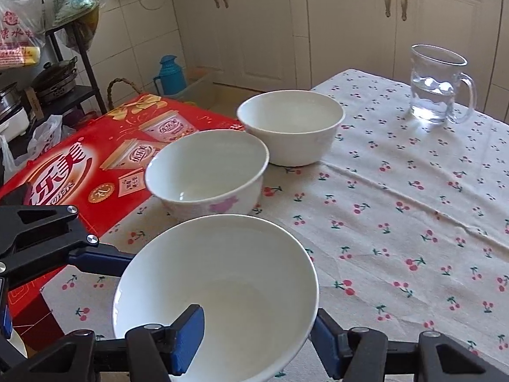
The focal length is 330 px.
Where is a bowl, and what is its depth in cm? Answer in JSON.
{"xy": [298, 125], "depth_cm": 35.8}
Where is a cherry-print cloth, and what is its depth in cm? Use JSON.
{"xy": [443, 229], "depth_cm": 26.1}
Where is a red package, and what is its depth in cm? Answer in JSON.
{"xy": [94, 170], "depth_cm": 43.8}
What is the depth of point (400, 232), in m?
0.264
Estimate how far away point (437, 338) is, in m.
0.083
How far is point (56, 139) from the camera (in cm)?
86.9
